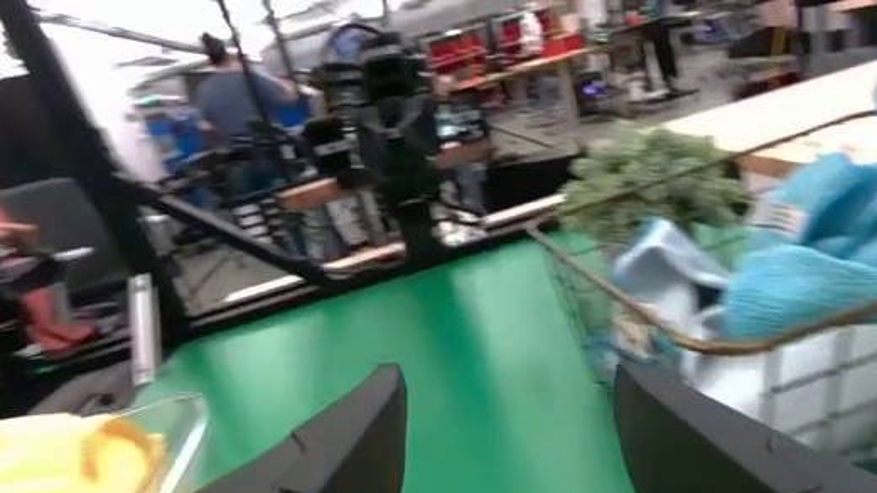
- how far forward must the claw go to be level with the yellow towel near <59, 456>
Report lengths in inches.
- 4.8 in.
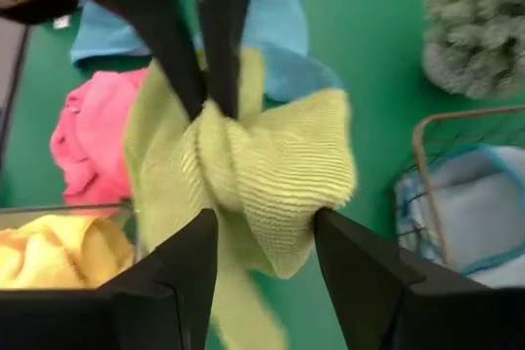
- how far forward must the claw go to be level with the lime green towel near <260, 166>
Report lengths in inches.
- 0.5 in.
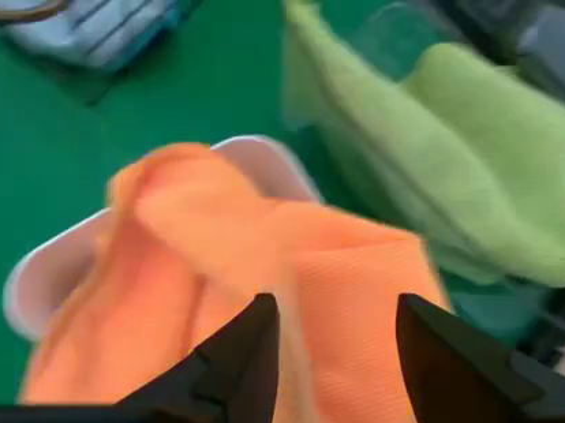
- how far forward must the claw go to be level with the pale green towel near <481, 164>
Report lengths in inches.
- 6.0 in.
